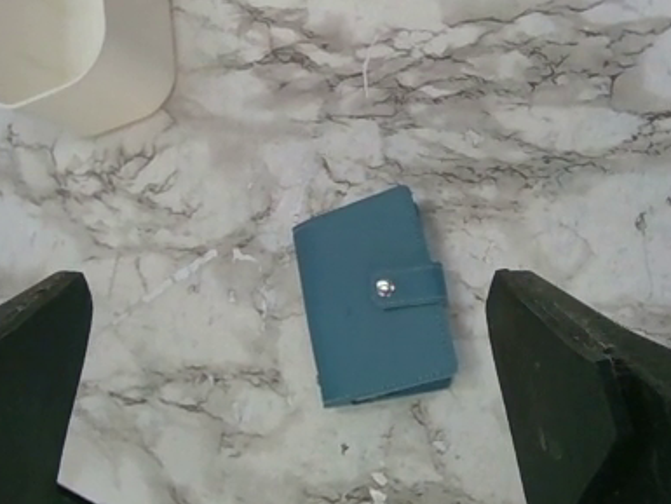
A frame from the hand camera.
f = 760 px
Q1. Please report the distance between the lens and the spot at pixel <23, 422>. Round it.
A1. Roughly 12 centimeters.

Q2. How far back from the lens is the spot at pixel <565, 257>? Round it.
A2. Roughly 39 centimeters.

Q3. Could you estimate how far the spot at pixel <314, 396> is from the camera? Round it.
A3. Roughly 43 centimeters.

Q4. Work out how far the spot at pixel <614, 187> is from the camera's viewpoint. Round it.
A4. Roughly 38 centimeters.

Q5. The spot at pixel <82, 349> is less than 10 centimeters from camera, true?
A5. Nope.

